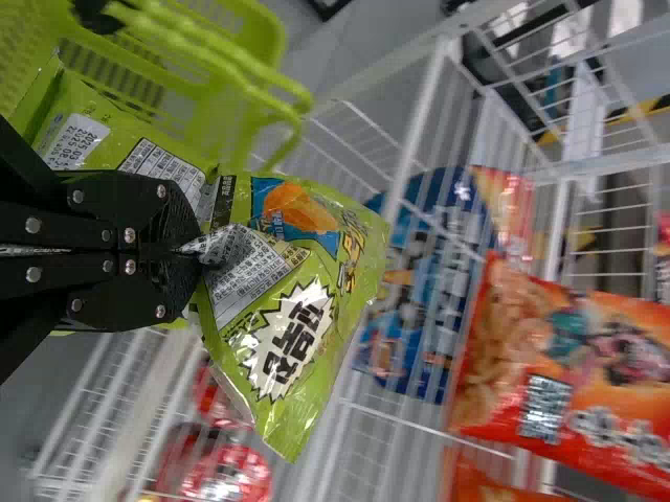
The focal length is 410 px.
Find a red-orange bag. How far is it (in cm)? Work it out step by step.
Position in the image: (563, 368)
Endpoints: (554, 459), (605, 293)
Size in the image = √((605 - 554)² + (459 - 293)²) = 174 px
Real size ≈ 15.2 cm
Distance from the camera = focal length × real size / size in the image = 410 × 15.2 / 174 = 35.8 cm
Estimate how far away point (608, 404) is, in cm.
32.0
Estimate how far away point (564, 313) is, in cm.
35.8
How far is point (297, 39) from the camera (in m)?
1.393
